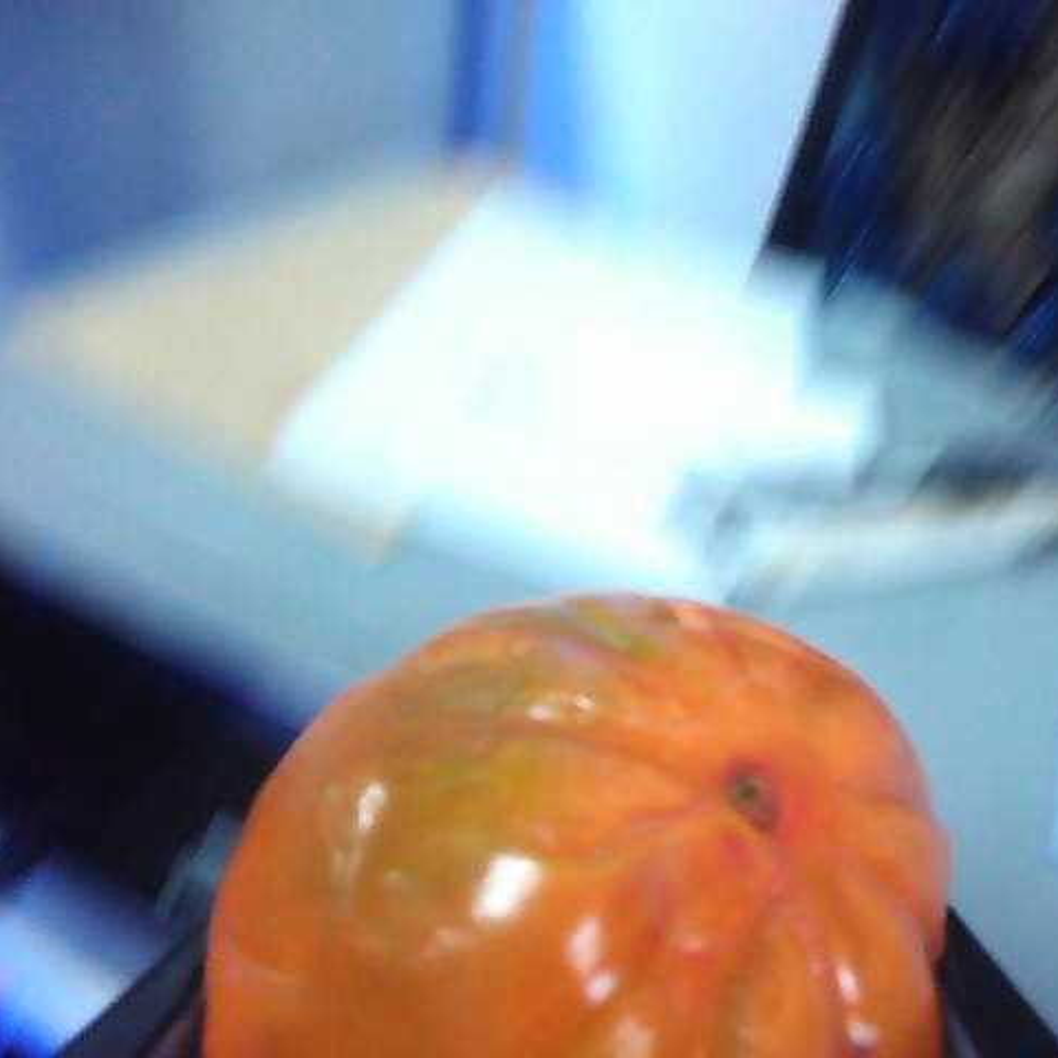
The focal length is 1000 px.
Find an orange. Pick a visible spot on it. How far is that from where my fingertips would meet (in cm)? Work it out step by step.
Where the fingertips would meet: at (584, 916), depth ≈ 9.6 cm
Orange: at (589, 851), depth ≈ 8.0 cm
Ahead = object depth − fingertip depth = 8.0 − 9.6 = -1.6 cm
Right of the fingertips ≈ 0.2 cm
Down from the fingertips ≈ -1.1 cm
Straight-line distance = √(ahead² + right² + down²) = √((-1.6)² + 0.2² + (-1.1)²) = 2.0 cm
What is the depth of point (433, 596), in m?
0.274
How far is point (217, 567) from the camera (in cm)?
26.5
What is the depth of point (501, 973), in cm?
7.5
